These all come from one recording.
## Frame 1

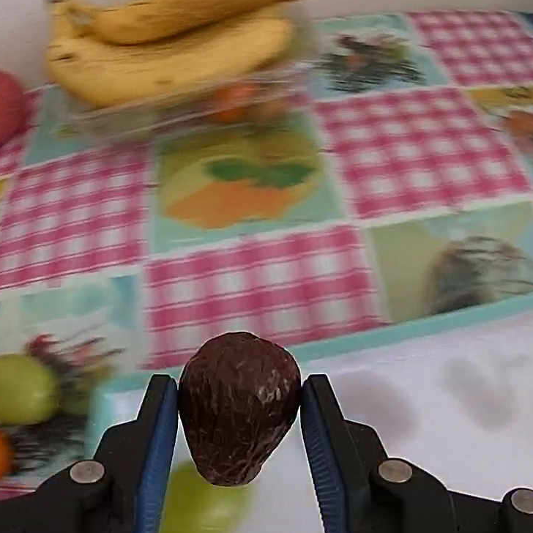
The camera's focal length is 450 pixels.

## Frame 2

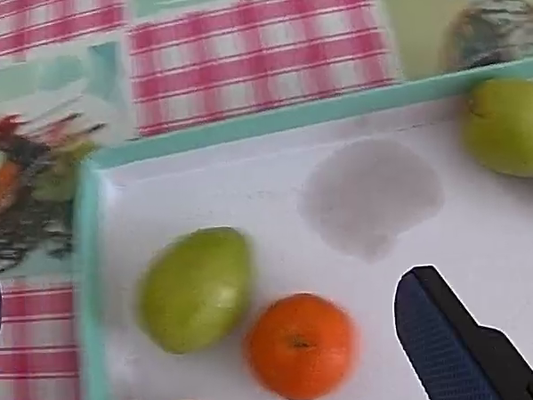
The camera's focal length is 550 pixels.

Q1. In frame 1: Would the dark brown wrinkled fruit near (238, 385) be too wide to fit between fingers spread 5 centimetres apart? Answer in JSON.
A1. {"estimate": false}

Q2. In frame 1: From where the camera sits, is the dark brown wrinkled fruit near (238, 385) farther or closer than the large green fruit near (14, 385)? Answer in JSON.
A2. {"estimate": "closer"}

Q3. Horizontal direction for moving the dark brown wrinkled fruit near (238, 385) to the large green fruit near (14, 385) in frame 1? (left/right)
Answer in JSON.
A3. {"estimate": "left"}

